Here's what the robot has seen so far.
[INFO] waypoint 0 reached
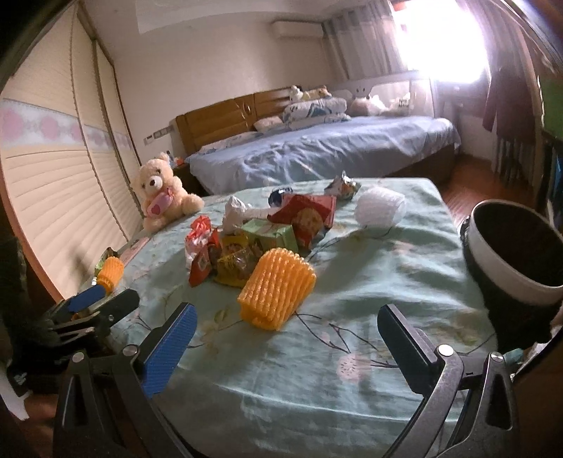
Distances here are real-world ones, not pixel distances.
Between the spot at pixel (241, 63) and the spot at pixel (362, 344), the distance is three hundred eleven centimetres.
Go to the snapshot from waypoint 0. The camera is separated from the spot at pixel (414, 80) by one hundred twenty-four centimetres.
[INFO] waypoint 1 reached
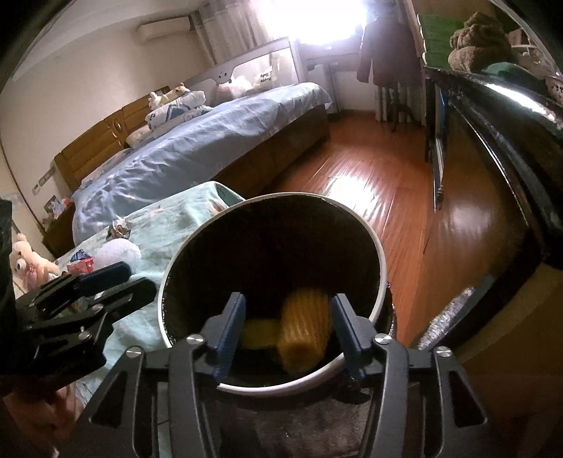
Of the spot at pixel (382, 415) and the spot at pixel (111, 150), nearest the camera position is the spot at pixel (382, 415).
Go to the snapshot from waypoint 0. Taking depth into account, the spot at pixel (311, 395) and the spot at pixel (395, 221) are twenty-four centimetres apart.
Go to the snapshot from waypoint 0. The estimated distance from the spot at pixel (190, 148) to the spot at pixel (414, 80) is two hundred forty-two centimetres.
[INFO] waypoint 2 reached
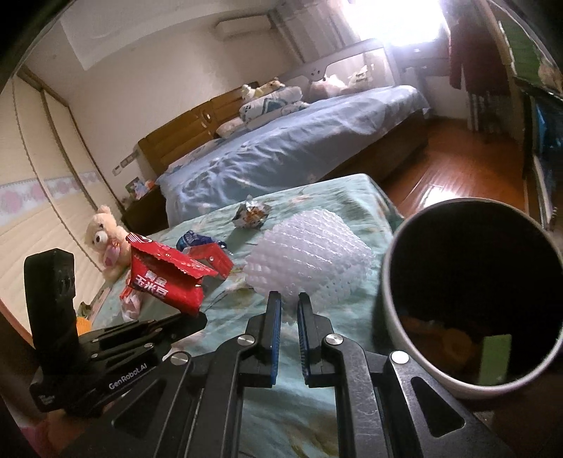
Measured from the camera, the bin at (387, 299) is fourteen centimetres away.
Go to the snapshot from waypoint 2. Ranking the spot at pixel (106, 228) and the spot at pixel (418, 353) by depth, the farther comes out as the spot at pixel (106, 228).
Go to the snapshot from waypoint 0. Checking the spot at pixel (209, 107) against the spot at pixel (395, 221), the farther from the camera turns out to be the spot at pixel (209, 107).
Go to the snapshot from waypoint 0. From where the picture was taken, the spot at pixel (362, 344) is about seventeen centimetres away.
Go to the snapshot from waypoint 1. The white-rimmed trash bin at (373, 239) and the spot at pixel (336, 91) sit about two hundred fifty centimetres from each other.
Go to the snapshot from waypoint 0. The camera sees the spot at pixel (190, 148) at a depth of two hundred fifteen centimetres.
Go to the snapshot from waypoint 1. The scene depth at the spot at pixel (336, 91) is one hundred ninety-six centimetres.
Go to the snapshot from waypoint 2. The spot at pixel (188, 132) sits two hundred thirteen centimetres from the camera.
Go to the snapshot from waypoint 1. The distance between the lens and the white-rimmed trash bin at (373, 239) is sixteen centimetres.
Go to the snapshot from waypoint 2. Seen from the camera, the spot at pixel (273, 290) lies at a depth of twelve centimetres.
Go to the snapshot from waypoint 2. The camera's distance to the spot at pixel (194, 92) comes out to two hundred five centimetres.
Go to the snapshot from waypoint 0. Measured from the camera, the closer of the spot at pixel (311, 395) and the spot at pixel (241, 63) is the spot at pixel (311, 395).
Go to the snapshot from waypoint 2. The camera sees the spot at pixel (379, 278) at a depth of twenty centimetres.
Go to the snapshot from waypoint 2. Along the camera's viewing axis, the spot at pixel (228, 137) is two hundred fourteen centimetres out.
